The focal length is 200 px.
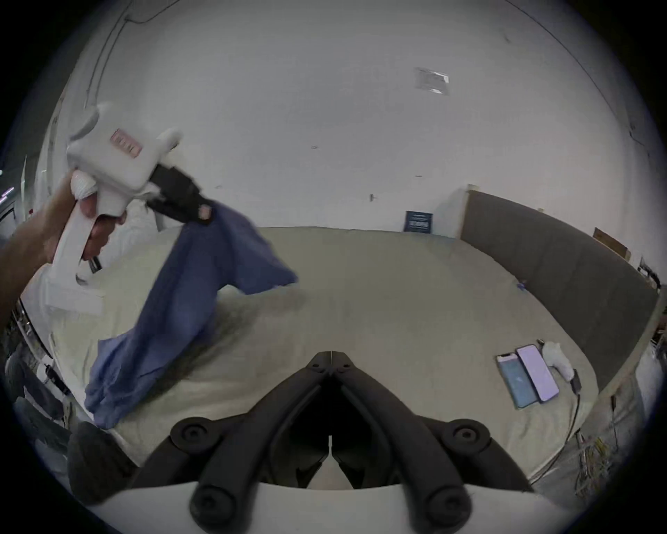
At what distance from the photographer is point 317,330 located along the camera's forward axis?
1.346 feet

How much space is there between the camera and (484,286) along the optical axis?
21.12 inches

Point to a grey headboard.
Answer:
(559, 252)

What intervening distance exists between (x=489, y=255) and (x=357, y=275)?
0.67 metres

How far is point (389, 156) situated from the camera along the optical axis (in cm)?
96.4

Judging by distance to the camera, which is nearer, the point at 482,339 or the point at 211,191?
the point at 482,339

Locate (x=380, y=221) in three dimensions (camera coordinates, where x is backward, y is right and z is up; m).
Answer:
(-1.135, 0.277, 0.274)

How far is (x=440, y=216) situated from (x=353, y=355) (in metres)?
1.08

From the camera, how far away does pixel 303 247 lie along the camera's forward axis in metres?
0.82

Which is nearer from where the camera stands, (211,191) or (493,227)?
(493,227)

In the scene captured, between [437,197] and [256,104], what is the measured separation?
3.990ft

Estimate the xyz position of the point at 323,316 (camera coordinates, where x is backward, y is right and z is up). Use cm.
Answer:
(-45.0, -2.3, -11.4)

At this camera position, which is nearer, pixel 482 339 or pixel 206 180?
pixel 482 339

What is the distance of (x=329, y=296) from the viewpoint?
0.52 meters

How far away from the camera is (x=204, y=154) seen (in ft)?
3.20

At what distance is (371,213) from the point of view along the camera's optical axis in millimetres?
1118

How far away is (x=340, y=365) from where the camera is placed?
91 millimetres

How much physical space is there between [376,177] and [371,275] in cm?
67.3

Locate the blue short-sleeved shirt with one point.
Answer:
[187,289]
